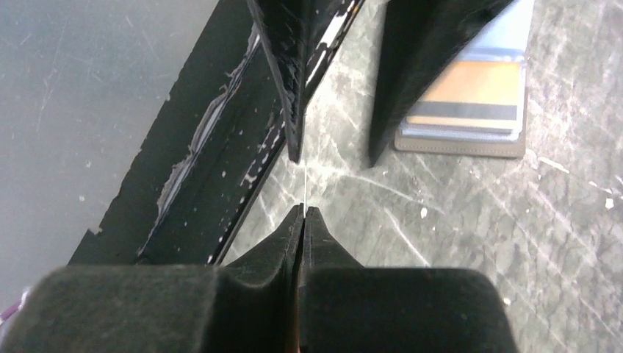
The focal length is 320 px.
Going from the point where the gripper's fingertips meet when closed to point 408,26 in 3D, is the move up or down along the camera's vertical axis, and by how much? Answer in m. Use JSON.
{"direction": "up", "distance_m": 0.068}

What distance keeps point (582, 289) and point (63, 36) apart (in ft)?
1.739

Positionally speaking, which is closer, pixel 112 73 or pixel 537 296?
pixel 537 296

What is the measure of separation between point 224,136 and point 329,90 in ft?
0.346

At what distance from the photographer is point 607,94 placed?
0.836 feet

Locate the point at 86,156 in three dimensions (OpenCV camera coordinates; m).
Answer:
(-0.227, -0.018, 0.311)

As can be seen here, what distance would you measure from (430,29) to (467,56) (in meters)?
0.198

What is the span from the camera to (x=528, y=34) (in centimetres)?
26.2

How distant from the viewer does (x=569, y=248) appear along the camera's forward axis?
25.0 centimetres

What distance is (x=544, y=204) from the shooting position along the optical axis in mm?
255

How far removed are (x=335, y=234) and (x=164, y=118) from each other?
19.4 cm

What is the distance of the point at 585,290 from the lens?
0.247 meters

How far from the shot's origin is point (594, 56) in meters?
0.258

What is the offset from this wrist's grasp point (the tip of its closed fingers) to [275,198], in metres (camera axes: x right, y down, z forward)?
(-0.031, 0.002, 0.137)

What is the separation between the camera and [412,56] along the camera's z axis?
0.103 meters

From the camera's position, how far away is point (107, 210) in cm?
30.3

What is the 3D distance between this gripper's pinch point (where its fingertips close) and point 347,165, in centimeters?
13.7

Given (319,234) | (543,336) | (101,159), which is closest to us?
(319,234)

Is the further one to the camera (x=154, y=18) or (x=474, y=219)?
(x=154, y=18)

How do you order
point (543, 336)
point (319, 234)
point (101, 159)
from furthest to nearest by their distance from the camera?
point (101, 159)
point (543, 336)
point (319, 234)

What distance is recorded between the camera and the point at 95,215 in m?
0.305

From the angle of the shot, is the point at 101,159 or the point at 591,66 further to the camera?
the point at 101,159

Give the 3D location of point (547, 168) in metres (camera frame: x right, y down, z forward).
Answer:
(0.188, -0.006, 0.257)

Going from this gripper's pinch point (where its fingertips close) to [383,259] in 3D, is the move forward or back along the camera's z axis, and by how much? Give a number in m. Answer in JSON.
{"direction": "forward", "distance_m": 0.120}

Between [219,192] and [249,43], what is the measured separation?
14.0cm

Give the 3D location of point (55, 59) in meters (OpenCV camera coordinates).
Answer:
(-0.270, -0.119, 0.325)

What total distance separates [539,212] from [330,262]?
247 mm
